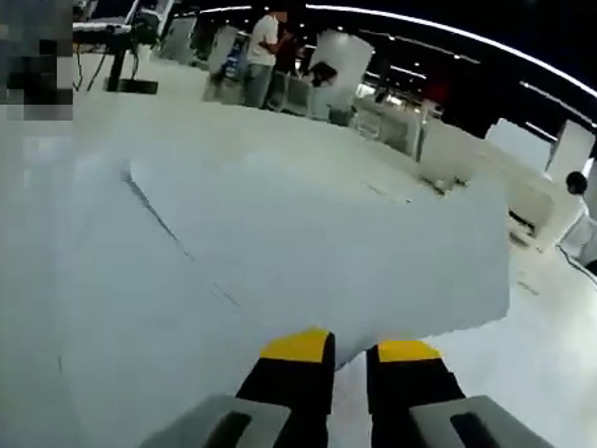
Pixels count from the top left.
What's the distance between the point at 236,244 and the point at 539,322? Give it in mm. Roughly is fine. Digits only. 287
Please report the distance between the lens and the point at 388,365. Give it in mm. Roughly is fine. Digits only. 76
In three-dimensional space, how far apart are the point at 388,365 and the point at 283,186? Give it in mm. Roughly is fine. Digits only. 230
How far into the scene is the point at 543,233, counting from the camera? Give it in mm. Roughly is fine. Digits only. 429
